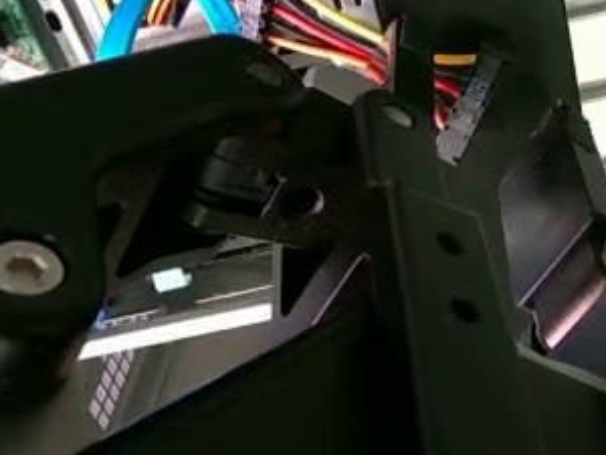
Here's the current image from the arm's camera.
Q1. From this vantage point, how far off is point (93, 284)?
A1. ~75 mm

Q2. From this vantage point, how far off is point (196, 57)?
A2. ~105 mm

Q3. From this vantage point, how far off is point (148, 284)?
A3. ~227 mm

Q4. From this vantage point, how far off is point (91, 122)?
A4. ~89 mm

Q5. From this vantage point, how far off is point (13, 245)?
A5. ~74 mm

Q6. From this vantage point, how far off is point (467, 77)?
A6. ~149 mm

Q7. Please tell me the depth of point (45, 176) as seen from the camera.
A7. ~82 mm

